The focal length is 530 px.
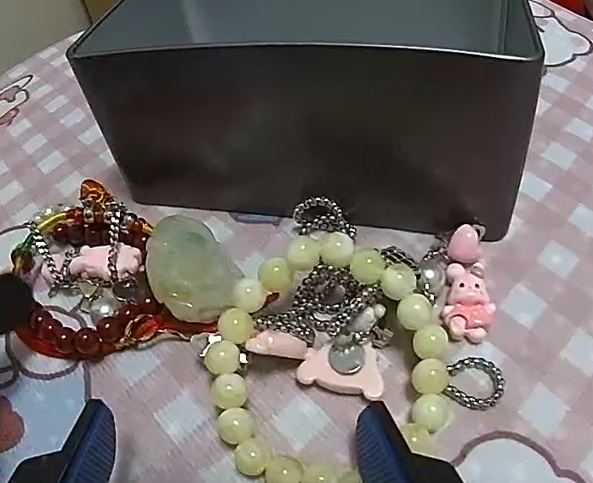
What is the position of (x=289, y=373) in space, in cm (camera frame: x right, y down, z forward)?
(-0.2, 3.7, 14.5)

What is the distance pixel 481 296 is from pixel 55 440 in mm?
133

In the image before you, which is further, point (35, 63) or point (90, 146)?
point (35, 63)

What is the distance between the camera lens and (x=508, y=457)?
12.1 cm

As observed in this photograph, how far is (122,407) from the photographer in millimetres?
142

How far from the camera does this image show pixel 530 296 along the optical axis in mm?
152

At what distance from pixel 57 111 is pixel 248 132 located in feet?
0.501

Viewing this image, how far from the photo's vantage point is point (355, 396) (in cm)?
13.8

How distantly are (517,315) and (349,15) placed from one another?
14.2cm

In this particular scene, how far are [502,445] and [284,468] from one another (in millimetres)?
58

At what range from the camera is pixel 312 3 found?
213 millimetres

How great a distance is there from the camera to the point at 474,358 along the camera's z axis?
0.464 ft

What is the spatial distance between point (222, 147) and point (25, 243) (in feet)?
0.279

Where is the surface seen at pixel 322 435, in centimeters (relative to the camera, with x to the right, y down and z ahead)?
(0.7, 5.1, 13.2)

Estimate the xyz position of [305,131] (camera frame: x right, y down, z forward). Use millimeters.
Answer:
(3, -32, 153)

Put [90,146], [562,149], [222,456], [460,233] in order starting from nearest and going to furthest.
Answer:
[222,456] < [460,233] < [562,149] < [90,146]

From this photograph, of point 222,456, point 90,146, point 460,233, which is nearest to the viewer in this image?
point 222,456

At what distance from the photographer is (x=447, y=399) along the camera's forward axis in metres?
0.134

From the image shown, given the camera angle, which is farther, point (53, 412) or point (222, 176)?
point (222, 176)

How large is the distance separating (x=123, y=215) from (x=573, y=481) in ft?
0.541

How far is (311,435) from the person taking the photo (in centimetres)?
13.2

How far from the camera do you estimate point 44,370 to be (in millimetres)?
152
